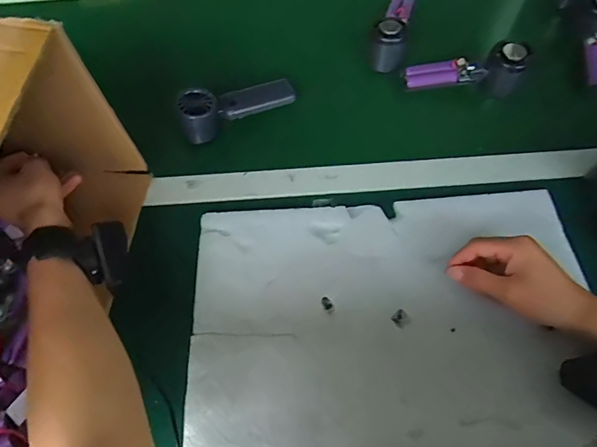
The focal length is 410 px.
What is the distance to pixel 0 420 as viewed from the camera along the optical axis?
1.160ft

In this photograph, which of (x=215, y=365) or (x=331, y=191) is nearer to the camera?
(x=215, y=365)

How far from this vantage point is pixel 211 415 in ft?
1.251

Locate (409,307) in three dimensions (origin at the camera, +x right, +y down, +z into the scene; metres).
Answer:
(0.114, 0.087, 0.424)

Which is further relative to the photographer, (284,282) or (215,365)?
(284,282)

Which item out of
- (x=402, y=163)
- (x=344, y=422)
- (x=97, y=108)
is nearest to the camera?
(x=344, y=422)

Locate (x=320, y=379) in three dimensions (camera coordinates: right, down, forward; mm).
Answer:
(21, 148, 389)

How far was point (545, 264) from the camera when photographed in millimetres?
371

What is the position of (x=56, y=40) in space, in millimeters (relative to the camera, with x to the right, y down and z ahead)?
(-197, -149, 332)

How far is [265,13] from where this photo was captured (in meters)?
0.898

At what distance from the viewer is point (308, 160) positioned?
50.40 inches

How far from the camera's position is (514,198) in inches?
18.89

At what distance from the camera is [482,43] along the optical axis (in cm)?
95.1

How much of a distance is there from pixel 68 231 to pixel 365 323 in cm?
30.1

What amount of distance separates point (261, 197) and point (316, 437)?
0.273 metres

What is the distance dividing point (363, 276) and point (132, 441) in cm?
26.0

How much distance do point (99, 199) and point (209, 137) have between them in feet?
0.529

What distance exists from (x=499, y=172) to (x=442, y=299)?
20.1 centimetres

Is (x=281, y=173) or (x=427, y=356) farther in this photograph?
(x=281, y=173)

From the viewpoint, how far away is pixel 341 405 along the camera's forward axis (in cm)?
37.8

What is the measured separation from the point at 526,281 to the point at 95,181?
49.4 centimetres

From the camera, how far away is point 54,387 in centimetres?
28.3

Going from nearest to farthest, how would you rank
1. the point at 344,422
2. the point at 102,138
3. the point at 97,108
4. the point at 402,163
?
the point at 344,422, the point at 97,108, the point at 102,138, the point at 402,163
